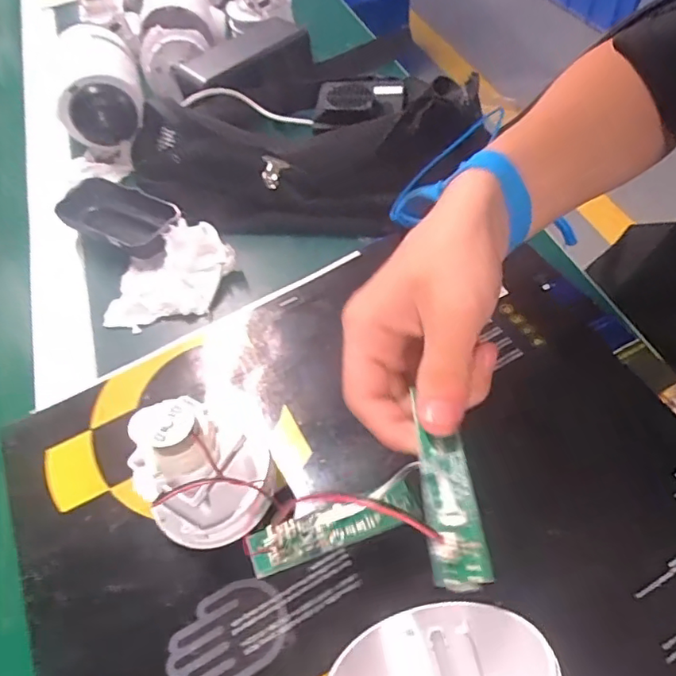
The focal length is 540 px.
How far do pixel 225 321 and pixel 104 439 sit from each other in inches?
4.40

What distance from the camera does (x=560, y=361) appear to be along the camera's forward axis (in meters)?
0.342

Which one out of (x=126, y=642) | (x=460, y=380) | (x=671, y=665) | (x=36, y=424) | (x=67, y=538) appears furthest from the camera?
(x=36, y=424)

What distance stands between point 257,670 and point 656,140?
13.93 inches

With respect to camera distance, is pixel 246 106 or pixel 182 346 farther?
pixel 246 106

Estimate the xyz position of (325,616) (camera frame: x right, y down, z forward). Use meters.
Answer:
(-0.006, 0.140, 0.272)

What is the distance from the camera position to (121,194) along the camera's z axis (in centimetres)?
44.1

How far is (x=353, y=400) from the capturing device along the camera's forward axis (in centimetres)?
23.8

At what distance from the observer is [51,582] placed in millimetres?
288

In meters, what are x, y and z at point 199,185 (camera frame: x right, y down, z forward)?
(-0.110, -0.122, 0.432)

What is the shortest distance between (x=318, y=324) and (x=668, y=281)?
0.744 feet

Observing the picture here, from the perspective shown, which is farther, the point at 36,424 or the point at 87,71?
the point at 87,71

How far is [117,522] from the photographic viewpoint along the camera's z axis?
0.308 meters

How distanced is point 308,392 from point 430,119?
22.9 centimetres

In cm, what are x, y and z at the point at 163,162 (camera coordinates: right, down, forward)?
(-13.7, -13.8, 42.6)

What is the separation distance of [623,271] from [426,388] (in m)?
0.307

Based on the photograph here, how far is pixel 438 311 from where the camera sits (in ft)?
0.742

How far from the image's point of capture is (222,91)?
46.8 cm

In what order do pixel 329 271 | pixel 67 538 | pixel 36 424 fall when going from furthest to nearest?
1. pixel 329 271
2. pixel 36 424
3. pixel 67 538

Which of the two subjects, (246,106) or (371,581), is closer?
(371,581)

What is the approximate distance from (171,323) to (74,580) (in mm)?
172

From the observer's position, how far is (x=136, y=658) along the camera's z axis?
26.7 centimetres

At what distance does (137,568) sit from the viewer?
0.295m
